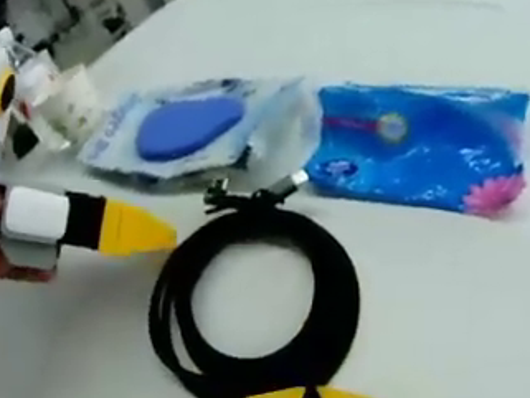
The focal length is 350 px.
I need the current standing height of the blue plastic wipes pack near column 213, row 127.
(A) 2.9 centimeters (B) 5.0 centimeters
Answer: (A) 2.9 centimeters
